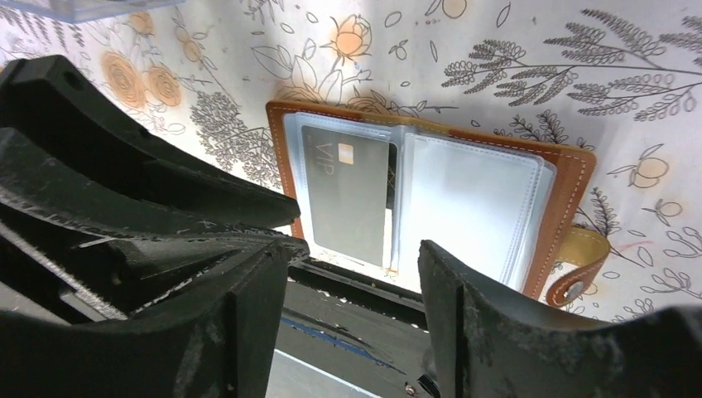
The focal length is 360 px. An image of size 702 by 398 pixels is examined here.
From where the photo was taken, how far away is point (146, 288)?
0.489ft

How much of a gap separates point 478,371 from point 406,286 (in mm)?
162

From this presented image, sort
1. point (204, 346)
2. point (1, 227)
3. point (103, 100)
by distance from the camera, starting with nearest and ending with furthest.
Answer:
1. point (204, 346)
2. point (1, 227)
3. point (103, 100)

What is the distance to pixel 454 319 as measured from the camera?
0.095 m

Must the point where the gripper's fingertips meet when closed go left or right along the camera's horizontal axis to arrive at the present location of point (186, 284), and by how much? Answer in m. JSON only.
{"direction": "left", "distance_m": 0.070}

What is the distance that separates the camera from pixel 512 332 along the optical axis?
2.37 inches

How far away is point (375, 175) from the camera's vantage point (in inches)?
7.78

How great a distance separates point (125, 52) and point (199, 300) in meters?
0.224

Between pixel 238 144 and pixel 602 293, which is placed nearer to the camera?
pixel 602 293

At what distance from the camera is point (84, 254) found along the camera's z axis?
0.410 feet

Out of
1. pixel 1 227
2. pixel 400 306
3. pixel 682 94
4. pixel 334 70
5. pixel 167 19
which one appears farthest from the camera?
pixel 400 306

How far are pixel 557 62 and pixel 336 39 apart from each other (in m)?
0.093

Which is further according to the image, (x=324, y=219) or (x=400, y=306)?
(x=400, y=306)

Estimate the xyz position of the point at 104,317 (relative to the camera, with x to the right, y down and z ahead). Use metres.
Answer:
(-0.100, 0.046, 0.142)

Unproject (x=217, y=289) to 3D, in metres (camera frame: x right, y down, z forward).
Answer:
(-0.036, 0.022, 0.093)

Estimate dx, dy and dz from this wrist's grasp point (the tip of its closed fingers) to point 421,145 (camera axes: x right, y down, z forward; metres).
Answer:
(0.034, -0.046, 0.026)

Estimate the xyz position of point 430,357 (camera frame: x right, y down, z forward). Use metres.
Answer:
(0.057, 0.115, 0.266)

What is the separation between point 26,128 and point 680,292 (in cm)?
27.2

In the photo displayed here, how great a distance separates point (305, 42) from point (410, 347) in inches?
8.73

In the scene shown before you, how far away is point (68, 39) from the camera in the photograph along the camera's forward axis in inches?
9.91

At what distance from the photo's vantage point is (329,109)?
7.36 inches

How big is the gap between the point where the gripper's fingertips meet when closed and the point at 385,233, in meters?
0.072

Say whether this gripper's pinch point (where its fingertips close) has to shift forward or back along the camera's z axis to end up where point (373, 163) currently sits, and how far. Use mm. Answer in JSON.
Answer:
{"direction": "forward", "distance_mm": 44}

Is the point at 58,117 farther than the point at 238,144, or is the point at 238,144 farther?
the point at 238,144

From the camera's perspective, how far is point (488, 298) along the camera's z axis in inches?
3.35

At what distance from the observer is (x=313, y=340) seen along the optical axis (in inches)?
12.95

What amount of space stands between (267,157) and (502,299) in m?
0.177
